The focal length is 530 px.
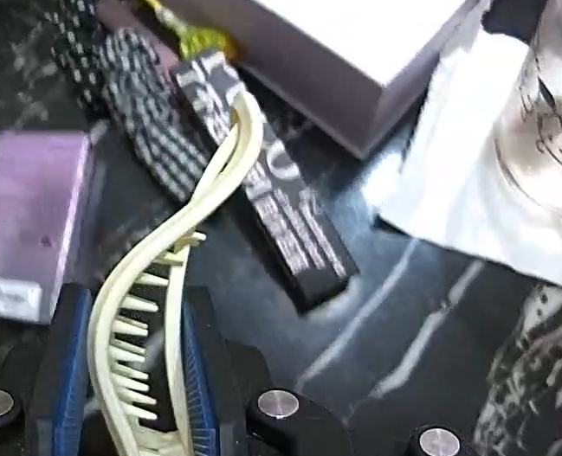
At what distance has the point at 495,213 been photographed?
0.243 m

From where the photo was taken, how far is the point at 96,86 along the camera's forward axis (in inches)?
9.52

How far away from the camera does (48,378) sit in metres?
0.081

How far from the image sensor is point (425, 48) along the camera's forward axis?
21.4 cm

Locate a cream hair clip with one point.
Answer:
(147,314)

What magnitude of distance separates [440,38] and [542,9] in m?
0.126

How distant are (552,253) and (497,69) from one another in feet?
0.331

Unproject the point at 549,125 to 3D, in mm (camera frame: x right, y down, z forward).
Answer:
(109, -36, 191)

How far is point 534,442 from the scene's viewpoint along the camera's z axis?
21.2cm

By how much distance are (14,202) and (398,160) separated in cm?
18.4

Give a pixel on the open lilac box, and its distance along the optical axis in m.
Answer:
(433,54), 0.232 m

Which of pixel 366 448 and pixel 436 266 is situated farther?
pixel 436 266

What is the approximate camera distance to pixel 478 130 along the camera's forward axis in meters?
0.257

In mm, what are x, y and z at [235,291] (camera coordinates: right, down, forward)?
(-19, 28, 233)

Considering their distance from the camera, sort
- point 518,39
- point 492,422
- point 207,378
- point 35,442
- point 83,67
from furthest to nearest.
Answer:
point 518,39
point 83,67
point 492,422
point 207,378
point 35,442

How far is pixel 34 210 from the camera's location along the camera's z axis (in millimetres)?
224

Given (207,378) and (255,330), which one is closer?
(207,378)

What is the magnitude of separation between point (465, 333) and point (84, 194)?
7.33 inches

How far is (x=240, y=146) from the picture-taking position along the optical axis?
135mm
